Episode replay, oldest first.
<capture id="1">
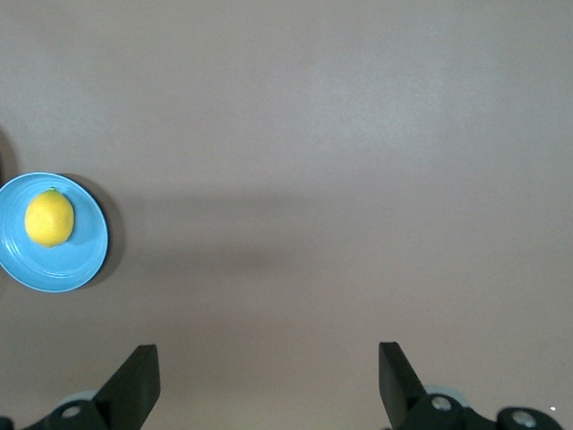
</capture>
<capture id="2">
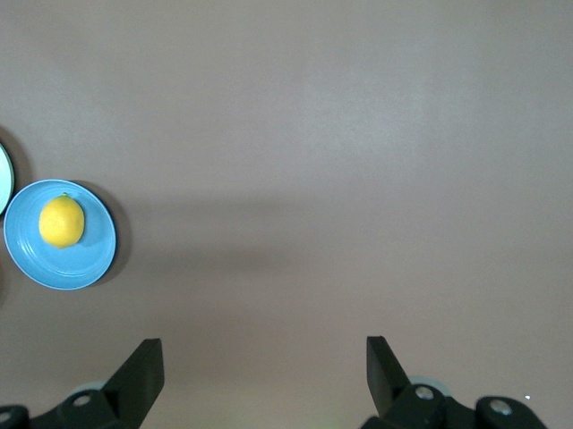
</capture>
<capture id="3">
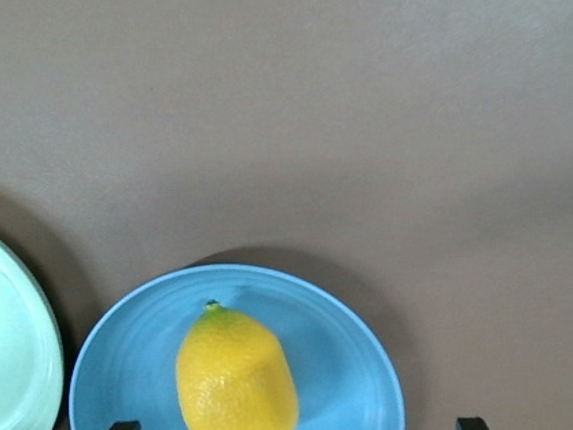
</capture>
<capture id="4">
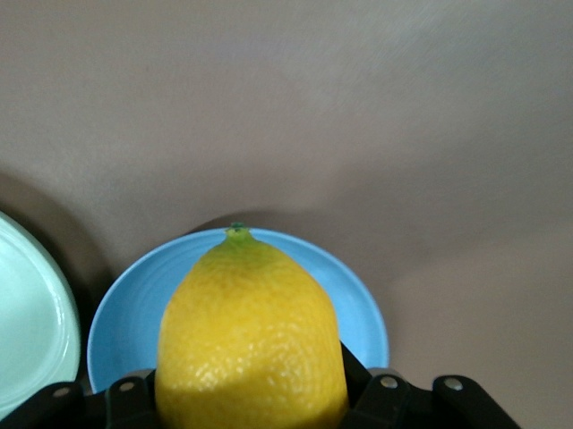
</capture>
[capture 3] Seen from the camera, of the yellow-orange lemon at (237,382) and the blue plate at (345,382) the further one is the blue plate.
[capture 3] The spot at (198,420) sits 27.7cm from the camera.
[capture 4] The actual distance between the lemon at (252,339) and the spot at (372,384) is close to 4.1cm.
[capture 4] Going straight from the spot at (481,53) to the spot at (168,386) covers 24.3cm.
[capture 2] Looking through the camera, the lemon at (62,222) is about 56.0cm away.
